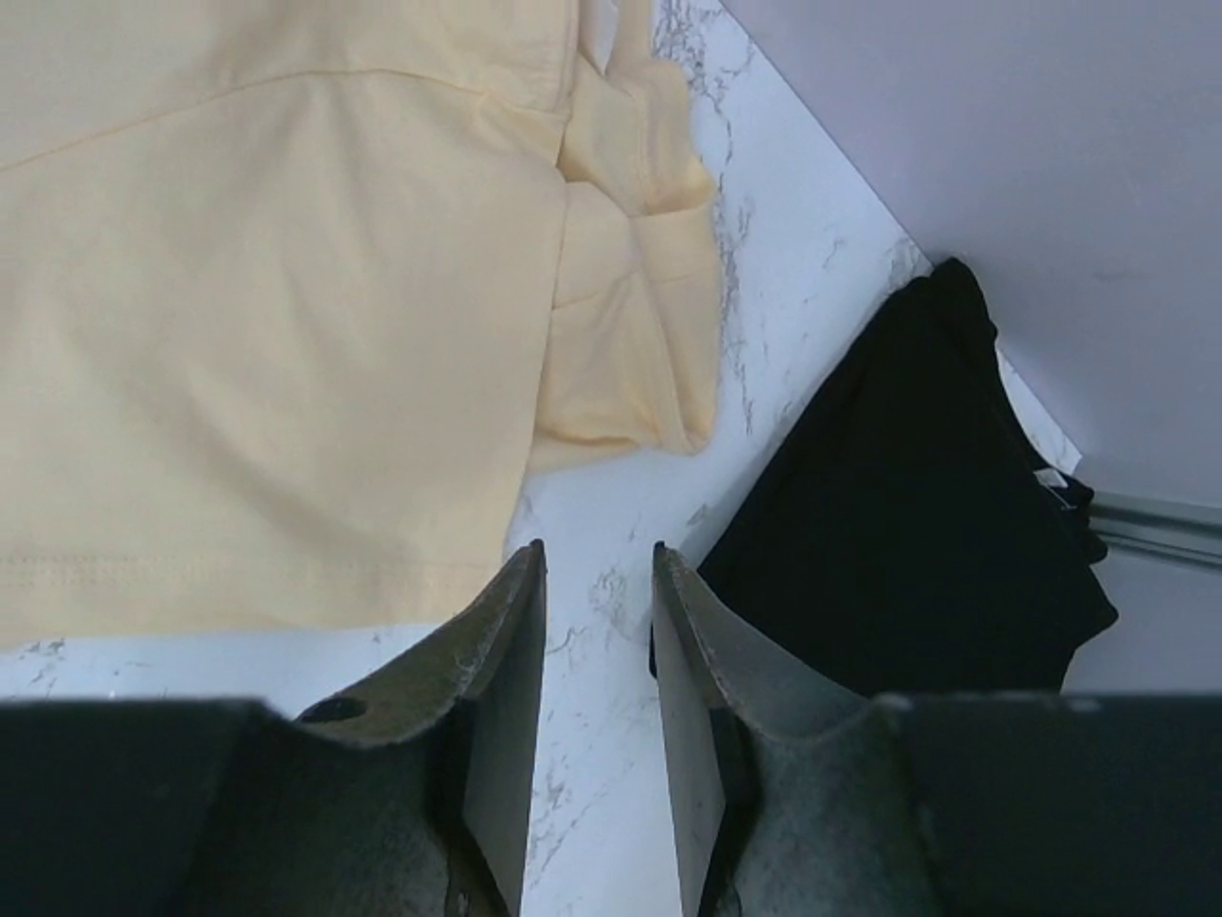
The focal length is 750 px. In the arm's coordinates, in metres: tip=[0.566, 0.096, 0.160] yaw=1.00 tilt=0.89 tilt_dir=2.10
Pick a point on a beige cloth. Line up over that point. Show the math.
Beige cloth: at (308, 230)
Spot straight below the gripper: (415, 485)
Error right in the picture ≈ -0.034 m
Error up in the picture ≈ 0.088 m
Picture right, in the arm's axes = (cos(yaw), sin(yaw)) = (cos(1.00), sin(1.00)) = (0.540, 0.841)
Picture up, in the arm's axes = (-sin(yaw), cos(yaw)) = (-0.841, 0.540)
Move = error right × picture right + error up × picture up = -0.034 × (0.540, 0.841) + 0.088 × (-0.841, 0.540) = (-0.092, 0.019) m
Goal = tip + move = (0.566, 0.096) + (-0.092, 0.019) = (0.474, 0.115) m
Distance to move = √((-0.092)² + 0.019²) = 0.094 m
Lined up already (within 0.02 m)? 0.094 ≥ 0.02, so no
